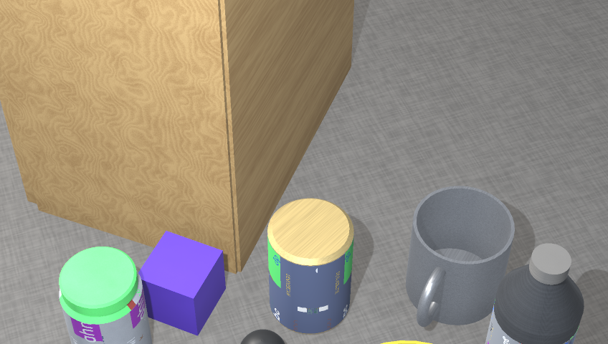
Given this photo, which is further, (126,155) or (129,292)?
(126,155)

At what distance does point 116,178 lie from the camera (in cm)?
102.1

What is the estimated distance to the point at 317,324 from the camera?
0.998m

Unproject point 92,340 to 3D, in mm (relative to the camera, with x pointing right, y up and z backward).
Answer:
(-175, -140, -928)

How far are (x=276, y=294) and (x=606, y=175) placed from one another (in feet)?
1.253

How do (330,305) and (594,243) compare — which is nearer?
(330,305)

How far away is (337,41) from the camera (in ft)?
3.814

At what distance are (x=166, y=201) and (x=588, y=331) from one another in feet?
1.313

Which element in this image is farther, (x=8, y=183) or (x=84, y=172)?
(x=8, y=183)

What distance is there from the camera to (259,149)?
1.006 m

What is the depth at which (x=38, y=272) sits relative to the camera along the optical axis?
1.059 metres

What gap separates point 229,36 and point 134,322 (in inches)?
10.10

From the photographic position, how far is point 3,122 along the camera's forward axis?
119.2cm

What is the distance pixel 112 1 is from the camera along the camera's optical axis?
85.6cm

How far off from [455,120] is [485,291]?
0.261m

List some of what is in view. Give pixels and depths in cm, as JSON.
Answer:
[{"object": "bottle", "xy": [538, 302], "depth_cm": 86.2}, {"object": "can", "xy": [310, 265], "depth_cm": 93.3}]

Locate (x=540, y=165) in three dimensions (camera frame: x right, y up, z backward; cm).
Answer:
(24.4, 0.6, -115.3)

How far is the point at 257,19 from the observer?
0.898m
